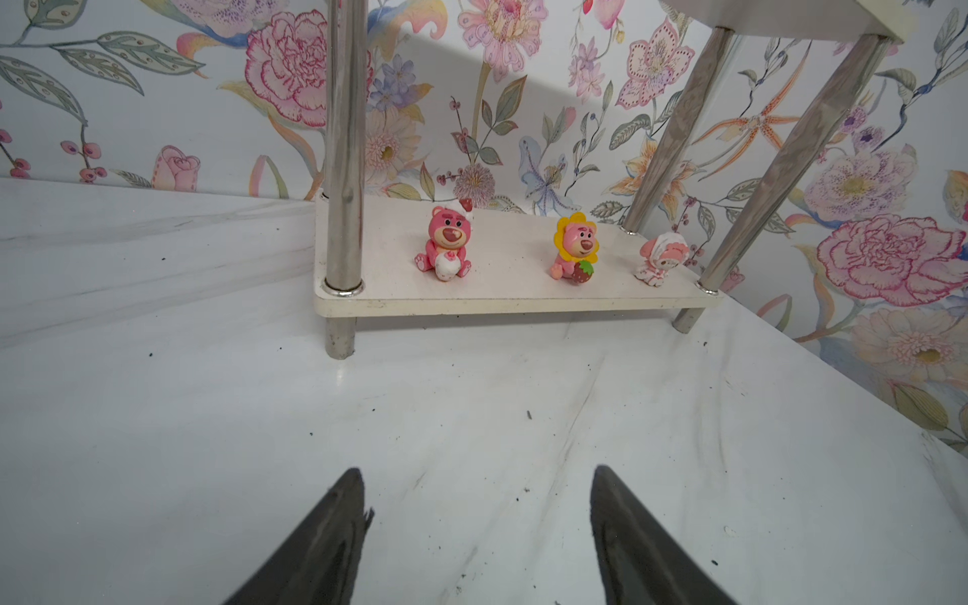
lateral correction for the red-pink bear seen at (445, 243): left
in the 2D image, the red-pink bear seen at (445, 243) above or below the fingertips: above
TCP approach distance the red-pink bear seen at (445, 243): 8.5 inches
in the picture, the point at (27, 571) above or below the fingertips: below
